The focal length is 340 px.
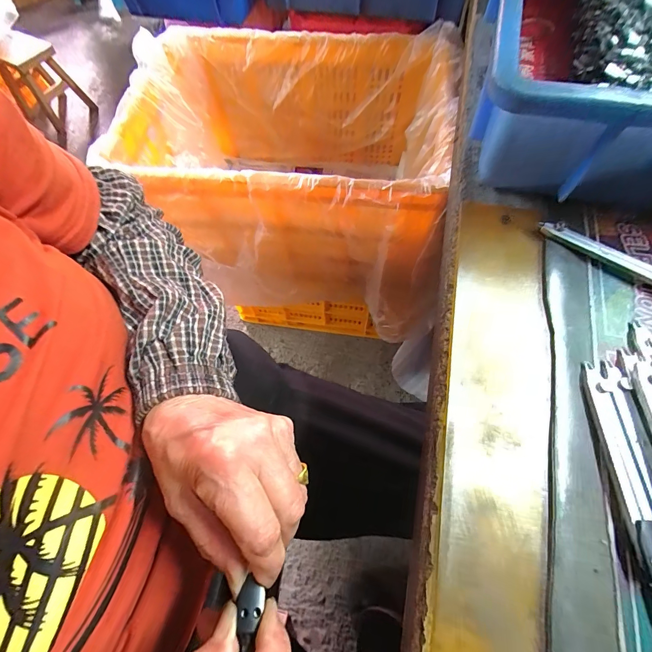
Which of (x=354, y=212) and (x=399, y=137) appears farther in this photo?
(x=399, y=137)

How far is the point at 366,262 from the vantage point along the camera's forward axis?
552mm

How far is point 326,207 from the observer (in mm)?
451

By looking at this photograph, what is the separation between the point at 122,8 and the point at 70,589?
8.090 ft

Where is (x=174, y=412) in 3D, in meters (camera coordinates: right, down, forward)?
(-0.087, 0.049, 0.193)

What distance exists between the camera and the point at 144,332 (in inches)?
8.33

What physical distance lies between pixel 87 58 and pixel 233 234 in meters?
1.765

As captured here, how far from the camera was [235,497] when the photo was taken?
0.155 meters

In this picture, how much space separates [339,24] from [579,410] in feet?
2.496

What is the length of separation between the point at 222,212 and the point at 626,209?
452 millimetres

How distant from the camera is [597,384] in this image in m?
0.182

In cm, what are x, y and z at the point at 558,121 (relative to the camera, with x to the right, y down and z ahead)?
(12.8, -11.3, 18.6)

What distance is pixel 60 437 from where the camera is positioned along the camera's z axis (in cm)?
16.5

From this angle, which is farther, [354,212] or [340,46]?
[340,46]

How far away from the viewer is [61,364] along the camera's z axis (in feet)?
0.560

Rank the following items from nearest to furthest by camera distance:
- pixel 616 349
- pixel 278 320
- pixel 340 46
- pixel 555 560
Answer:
pixel 555 560 → pixel 616 349 → pixel 340 46 → pixel 278 320

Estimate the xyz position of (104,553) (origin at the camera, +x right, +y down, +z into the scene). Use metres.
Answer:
(-0.114, 0.117, 0.174)

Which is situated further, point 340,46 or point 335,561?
point 335,561

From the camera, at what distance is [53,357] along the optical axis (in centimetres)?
16.8

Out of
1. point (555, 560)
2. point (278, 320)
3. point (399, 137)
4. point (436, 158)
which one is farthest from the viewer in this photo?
point (278, 320)

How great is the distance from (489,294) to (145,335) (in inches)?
8.45

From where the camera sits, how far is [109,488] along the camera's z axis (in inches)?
7.17

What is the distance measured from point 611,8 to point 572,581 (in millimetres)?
382
